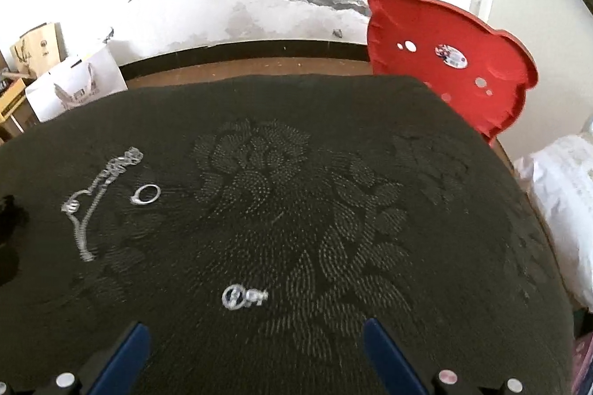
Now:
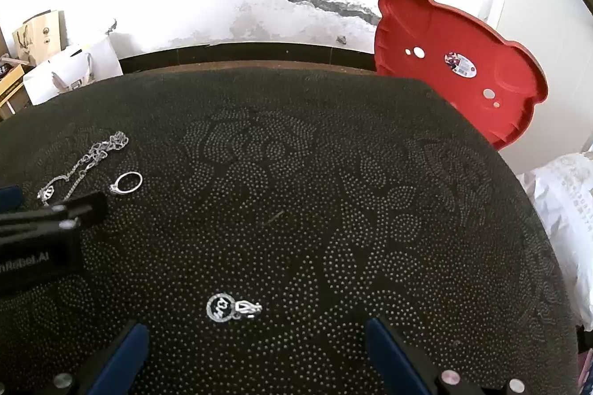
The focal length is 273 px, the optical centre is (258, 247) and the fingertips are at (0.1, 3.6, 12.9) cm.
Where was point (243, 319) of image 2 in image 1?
[253, 306]
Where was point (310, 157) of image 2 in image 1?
[306, 162]
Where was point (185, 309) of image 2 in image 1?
[204, 299]
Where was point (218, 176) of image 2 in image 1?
[226, 185]
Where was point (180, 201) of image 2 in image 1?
[194, 208]
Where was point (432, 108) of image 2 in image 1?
[419, 105]
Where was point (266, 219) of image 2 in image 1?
[269, 220]
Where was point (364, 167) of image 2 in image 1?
[354, 168]
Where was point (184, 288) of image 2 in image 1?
[202, 283]
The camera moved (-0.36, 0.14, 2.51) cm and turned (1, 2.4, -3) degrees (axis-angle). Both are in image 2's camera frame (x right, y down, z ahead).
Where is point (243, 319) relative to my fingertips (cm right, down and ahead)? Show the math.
Same point in image 1: (253, 306)
Lens distortion: small
With the camera's turn undone = (253, 306) rotated by (-1, -2.4, 3) degrees = (238, 310)
Parallax in y = 310 - 319 = -9 px, too small to triangulate
Depth ≈ 11.7 cm
Right of the camera = (x - centre x) · depth / focal length = (243 - 258) · 11.7 / 273 = -0.6 cm
Down from the camera = (y - centre y) · depth / focal length = (319 - 247) · 11.7 / 273 = 3.1 cm
Offset = (right, down, depth) - fingertips = (-0.6, 3.1, 11.7) - (0.1, 3.6, 12.9) = (-0.7, -0.5, -1.2) cm
Between the fingers? yes
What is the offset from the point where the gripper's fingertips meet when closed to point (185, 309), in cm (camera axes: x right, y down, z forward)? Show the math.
Same point in image 1: (204, 299)
Lens distortion: small
With the camera's turn undone = (204, 299) rotated by (-1, -2.4, 3) degrees = (189, 301)
Parallax in y = 301 - 309 = -8 px, too small to triangulate
Depth ≈ 11.9 cm
Right of the camera ≈ -3.3 cm
Down from the camera ≈ 2.8 cm
Offset = (right, down, depth) - fingertips = (-3.3, 2.8, 11.9) - (0.1, 3.6, 12.9) = (-3.4, -0.8, -1.0) cm
Between the fingers? maybe
